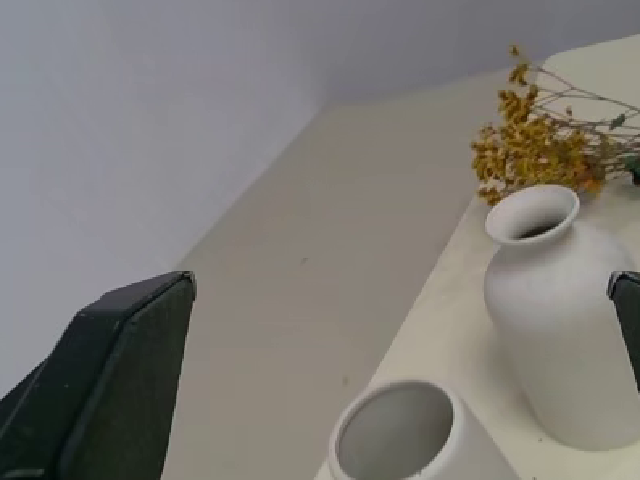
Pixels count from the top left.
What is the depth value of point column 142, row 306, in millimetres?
83 mm.
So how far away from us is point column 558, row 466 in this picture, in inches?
13.3 in.
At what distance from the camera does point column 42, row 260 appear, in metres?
0.678 m.
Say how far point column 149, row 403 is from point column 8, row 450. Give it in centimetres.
2.1 cm.
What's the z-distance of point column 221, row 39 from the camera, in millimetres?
890 mm.
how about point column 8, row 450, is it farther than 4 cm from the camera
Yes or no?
Yes.
